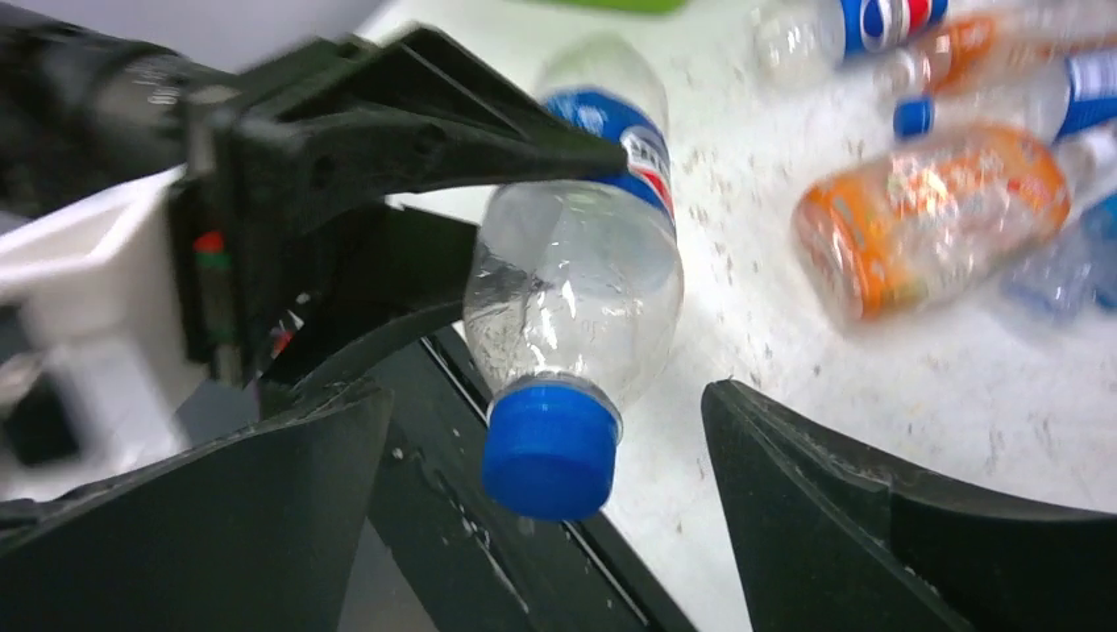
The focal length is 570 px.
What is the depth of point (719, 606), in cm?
40.5
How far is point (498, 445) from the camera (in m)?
0.121
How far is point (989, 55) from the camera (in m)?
0.403
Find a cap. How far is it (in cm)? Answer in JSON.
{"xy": [548, 461], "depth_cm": 11.6}
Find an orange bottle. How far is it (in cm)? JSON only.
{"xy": [909, 224], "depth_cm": 37.3}
